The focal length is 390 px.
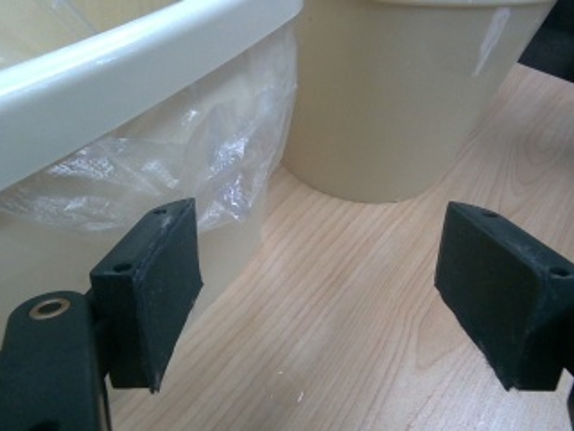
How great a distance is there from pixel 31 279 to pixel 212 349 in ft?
0.355

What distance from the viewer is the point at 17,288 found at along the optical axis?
0.306 feet

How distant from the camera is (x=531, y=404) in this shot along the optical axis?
0.181 m

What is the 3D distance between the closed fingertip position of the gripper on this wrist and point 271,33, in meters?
0.071

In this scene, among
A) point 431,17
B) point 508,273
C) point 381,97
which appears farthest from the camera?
point 381,97

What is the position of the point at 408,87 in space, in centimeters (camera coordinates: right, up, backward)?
(6.0, 6.3, -19.2)

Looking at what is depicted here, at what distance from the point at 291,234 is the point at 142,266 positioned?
0.171 meters

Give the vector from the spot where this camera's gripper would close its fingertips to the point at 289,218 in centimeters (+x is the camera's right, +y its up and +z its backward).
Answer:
(-0.7, 0.6, -13.2)

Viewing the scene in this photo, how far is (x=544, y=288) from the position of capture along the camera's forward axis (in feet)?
0.222

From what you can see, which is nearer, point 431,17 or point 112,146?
point 112,146

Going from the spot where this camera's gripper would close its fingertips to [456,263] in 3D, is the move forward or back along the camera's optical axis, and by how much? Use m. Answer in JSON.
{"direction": "back", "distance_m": 0.020}

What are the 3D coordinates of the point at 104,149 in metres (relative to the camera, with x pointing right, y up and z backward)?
(-0.041, 0.015, -0.087)

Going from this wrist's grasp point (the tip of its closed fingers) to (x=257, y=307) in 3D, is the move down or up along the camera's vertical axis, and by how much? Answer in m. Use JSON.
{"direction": "down", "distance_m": 0.041}

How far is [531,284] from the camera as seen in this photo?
7.0cm

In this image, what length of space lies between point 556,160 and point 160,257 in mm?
333

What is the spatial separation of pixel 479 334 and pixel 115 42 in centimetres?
10.0

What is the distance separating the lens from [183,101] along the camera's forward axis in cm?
10.5

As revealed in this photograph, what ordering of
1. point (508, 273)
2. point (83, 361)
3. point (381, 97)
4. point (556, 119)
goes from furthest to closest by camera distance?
point (556, 119) > point (381, 97) > point (508, 273) > point (83, 361)

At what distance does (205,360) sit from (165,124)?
0.406 feet

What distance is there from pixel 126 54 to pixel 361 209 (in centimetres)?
19.4

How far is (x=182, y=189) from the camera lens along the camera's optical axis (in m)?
0.101

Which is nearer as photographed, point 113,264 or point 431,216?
point 113,264

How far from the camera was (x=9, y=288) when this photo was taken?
92mm

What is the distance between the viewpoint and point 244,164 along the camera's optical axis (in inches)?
4.59

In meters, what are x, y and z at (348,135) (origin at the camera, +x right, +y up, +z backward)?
(0.035, 0.045, -0.219)

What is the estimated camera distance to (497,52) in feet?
0.627
